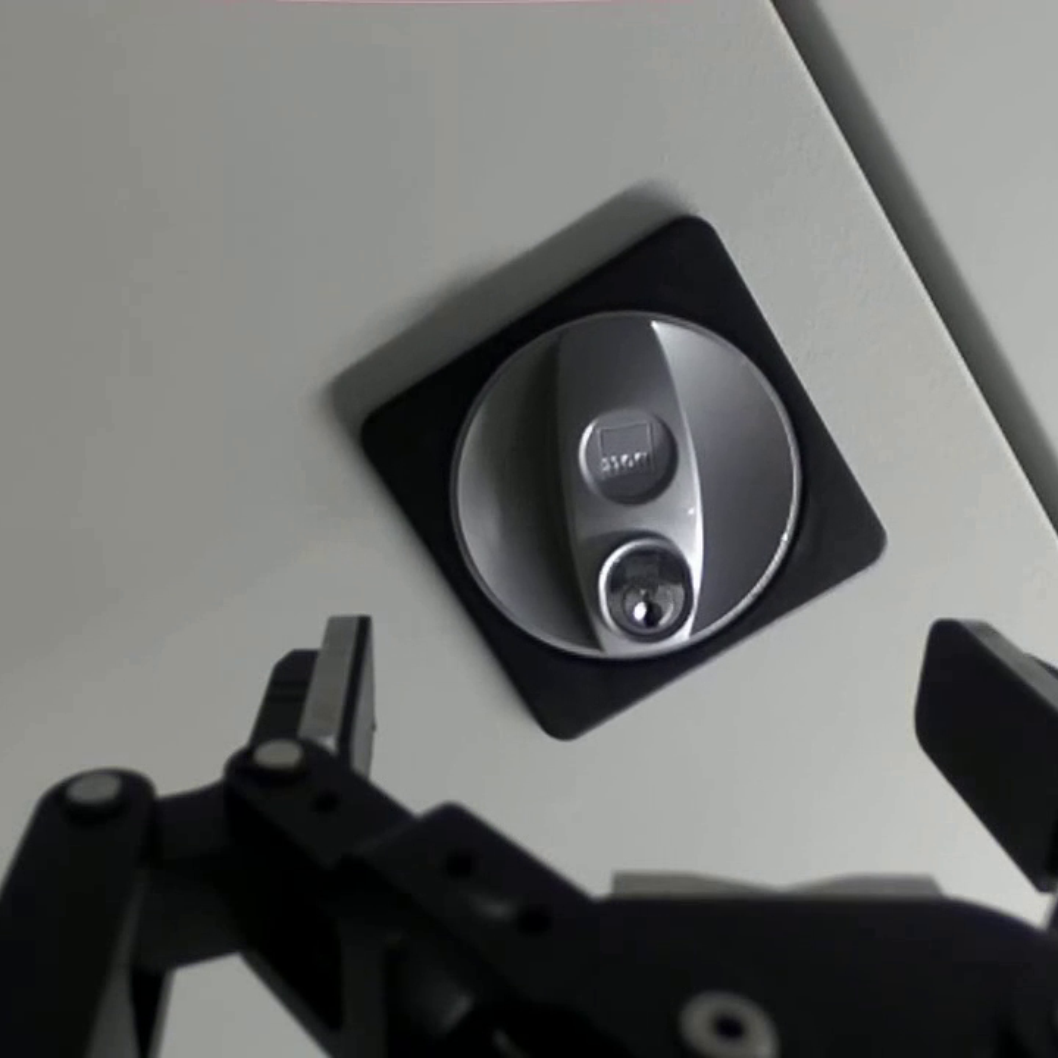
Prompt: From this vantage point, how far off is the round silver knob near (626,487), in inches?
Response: About 8.1 in from the camera.

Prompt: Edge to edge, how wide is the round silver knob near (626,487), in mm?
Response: roughly 74 mm

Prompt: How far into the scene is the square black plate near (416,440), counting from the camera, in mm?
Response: It's roughly 216 mm from the lens.

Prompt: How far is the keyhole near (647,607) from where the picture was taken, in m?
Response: Its depth is about 0.210 m.

